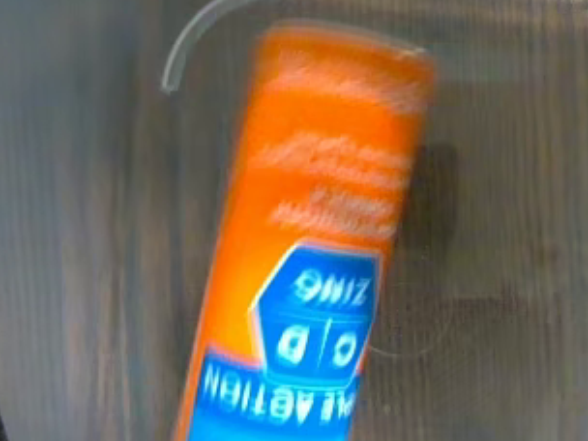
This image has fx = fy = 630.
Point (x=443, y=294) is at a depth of 123 mm.
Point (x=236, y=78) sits 126 mm from the camera.
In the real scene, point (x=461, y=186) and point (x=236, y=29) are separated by 54 mm, point to point.
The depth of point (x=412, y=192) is 122 mm.
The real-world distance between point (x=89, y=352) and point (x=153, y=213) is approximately 33 mm.
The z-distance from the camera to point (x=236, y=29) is 125 mm.
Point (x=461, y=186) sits 120 mm from the camera.
